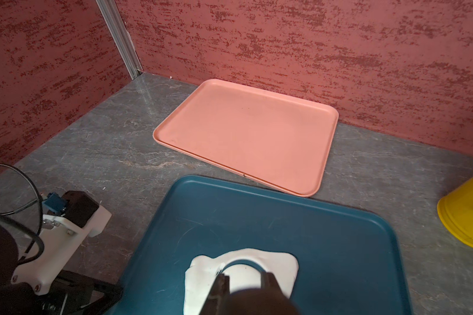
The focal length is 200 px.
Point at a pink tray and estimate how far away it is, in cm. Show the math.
Location: (263, 134)
Opposite edges: (172, 112), (327, 154)
Span in the image = √((327 - 172)² + (154 - 112)²) = 161 px
True span ≈ 38.4 cm
Distance = focal length × true span / span in the image = 200 × 38.4 / 161 = 47.7 cm
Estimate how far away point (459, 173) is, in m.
0.375
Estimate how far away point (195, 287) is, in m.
0.270
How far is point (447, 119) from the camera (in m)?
0.397
